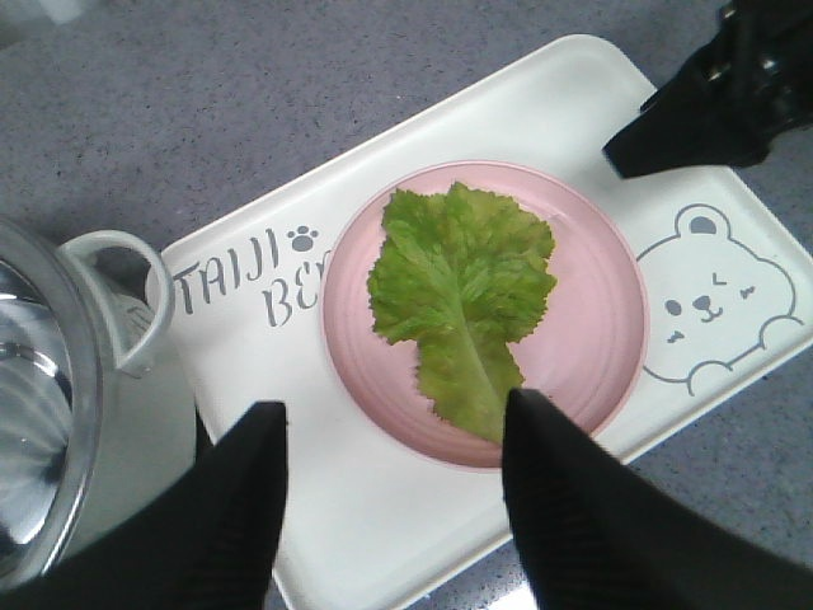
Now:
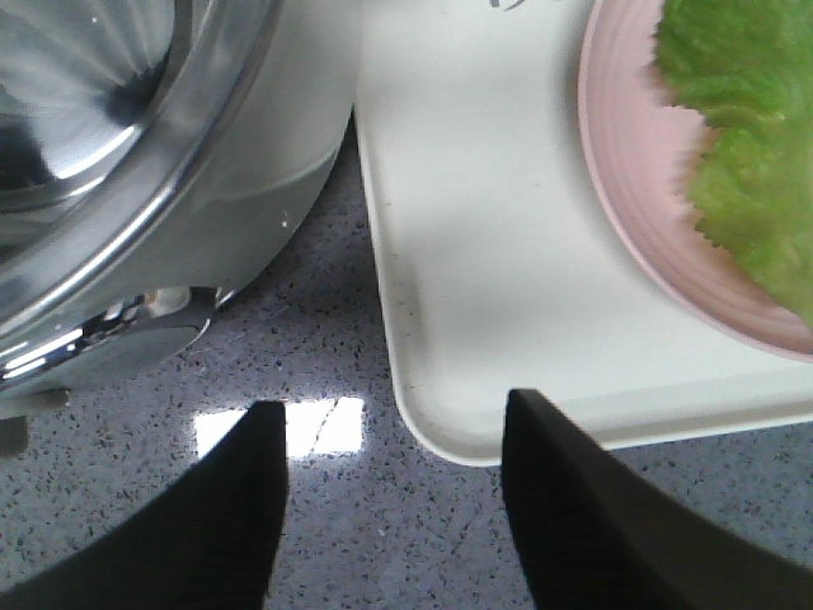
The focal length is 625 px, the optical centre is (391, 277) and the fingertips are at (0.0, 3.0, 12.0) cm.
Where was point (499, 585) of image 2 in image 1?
out of view
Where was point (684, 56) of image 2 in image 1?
[390, 313]
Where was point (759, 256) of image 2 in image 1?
[463, 415]
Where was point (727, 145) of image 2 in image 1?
[427, 356]
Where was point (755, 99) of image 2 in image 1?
[431, 324]
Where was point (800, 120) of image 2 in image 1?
[458, 327]
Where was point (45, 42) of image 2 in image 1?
out of view
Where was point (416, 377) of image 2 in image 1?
[303, 588]
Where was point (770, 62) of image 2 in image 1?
[434, 299]
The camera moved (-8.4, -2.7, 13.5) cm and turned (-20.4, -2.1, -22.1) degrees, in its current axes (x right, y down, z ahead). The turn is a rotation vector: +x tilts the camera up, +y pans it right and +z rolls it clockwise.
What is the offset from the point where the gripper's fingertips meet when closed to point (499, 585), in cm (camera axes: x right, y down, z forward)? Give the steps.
Same point in image 1: out of view, so can't triangulate
Estimated depth ≈ 25.1 cm
Right of the camera ≈ 4.3 cm
Down from the camera ≈ 12.2 cm
Offset = (right, down, depth) − fingertips = (4.3, 12.2, 25.1) − (0.0, 3.0, 12.0) = (4.3, 9.2, 13.1) cm
Between the fingers? no
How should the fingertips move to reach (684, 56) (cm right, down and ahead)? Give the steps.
Same point in image 1: (390, 313)
Lens distortion: small
Without the rotation = (390, 313) rotated by (20.4, 2.1, 22.1) degrees = (443, 92)
Parallax in x = 443 − 684 = -241 px
Pixels from centre = 443 − 391 = 52 px
Depth = (focal length × move right − pixels from centre × move ahead) ÷ parallax = (625 × (-8.4) − 52 × 13.5) ÷ (-241) = (-5250 − 702) ÷ (-241) = -5952 ÷ (-241) = 24.7 cm
Right of the camera = (x − centre x) × depth ÷ focal length = (684 − 391) × 24.7 ÷ 625 = 11.6 cm
Down from the camera = (y − centre y) × depth ÷ focal length = (56 − 277) × 24.7 ÷ 625 = -8.7 cm
Offset = (right, down, depth) − fingertips = (11.6, -8.7, 24.7) − (0.0, 3.0, 12.0) = (11.6, -11.7, 12.7) cm
Between the fingers? no
